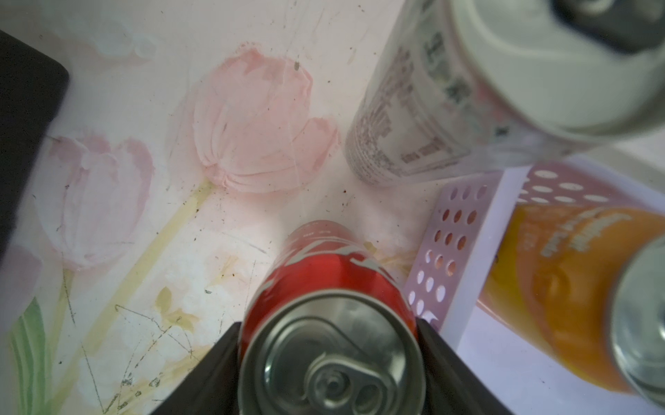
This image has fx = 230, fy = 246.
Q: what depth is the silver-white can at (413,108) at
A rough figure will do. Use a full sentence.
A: Seen from the camera, the silver-white can at (413,108) lies at a depth of 0.06 metres.
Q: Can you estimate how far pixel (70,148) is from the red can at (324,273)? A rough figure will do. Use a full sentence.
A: The straight-line distance between the red can at (324,273) and pixel (70,148) is 0.23 metres.
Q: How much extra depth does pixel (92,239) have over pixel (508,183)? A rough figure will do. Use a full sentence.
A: From the viewpoint, pixel (92,239) is farther than pixel (508,183) by approximately 0.07 metres.
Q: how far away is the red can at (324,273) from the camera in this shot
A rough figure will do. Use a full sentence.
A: The distance from the camera to the red can at (324,273) is 0.07 metres.
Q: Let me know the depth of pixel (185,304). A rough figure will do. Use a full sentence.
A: In this image, the depth of pixel (185,304) is roughly 0.18 metres.
